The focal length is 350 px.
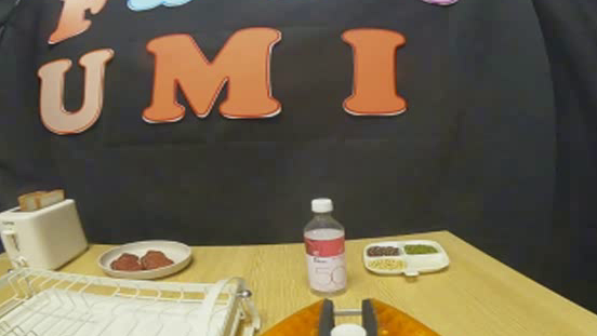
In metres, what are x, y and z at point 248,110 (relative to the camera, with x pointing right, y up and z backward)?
(-0.114, 0.148, -0.784)

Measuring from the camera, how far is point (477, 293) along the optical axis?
47.4cm

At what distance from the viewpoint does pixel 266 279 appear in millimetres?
601

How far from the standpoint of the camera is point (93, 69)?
0.769m

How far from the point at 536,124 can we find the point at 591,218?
1.087 feet

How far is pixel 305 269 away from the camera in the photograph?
64.0 centimetres

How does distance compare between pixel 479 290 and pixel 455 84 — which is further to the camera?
pixel 455 84

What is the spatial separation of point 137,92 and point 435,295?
31.31 inches

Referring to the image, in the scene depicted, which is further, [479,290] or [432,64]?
[432,64]

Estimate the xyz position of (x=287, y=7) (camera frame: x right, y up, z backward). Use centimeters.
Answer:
(-3.6, 44.2, -76.9)

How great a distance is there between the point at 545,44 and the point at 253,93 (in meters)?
0.831

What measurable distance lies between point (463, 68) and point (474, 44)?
0.089m

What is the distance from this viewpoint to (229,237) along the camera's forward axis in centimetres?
80.2

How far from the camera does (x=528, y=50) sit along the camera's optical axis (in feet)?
2.571

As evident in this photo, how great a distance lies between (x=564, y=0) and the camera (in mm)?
671

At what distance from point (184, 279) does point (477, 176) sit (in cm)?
72.2

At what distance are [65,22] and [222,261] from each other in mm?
863

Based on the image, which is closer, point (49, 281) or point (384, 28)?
point (49, 281)

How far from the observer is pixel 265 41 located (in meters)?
0.774

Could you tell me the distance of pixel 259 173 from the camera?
79.4 cm

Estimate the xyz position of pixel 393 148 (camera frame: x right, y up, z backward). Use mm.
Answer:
(218, 53, -798)
